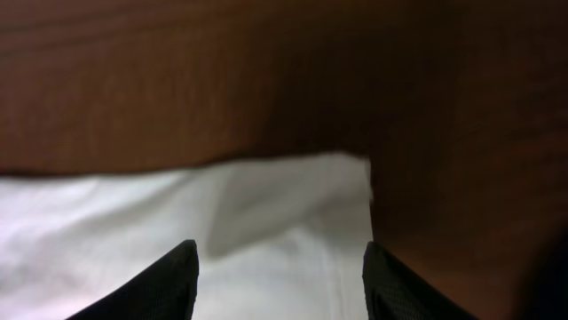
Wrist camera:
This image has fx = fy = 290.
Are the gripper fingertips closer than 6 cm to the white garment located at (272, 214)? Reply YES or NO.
YES

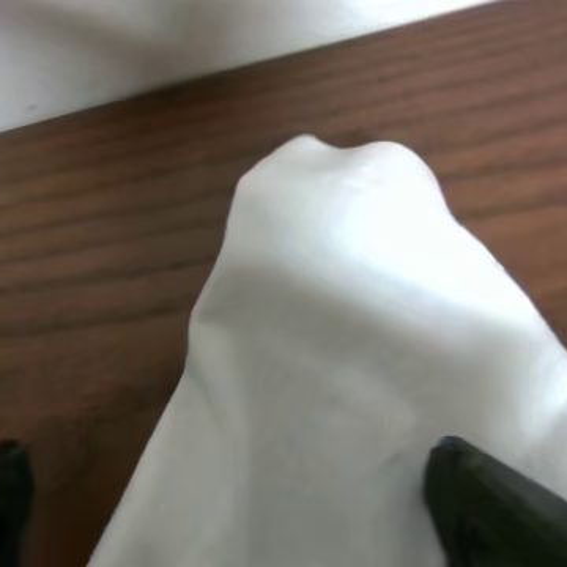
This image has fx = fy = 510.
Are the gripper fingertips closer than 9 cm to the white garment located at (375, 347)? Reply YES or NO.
YES

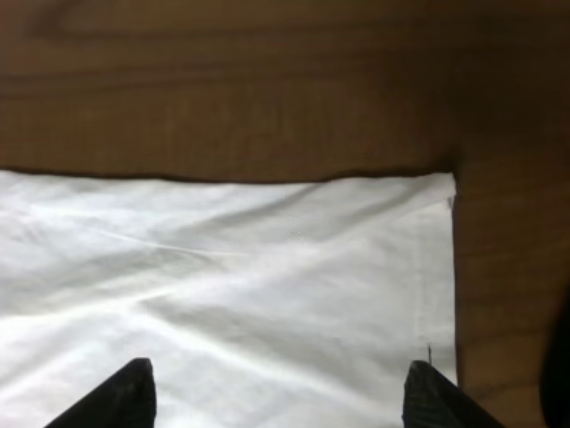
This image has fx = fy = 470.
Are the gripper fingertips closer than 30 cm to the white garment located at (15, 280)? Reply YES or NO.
YES

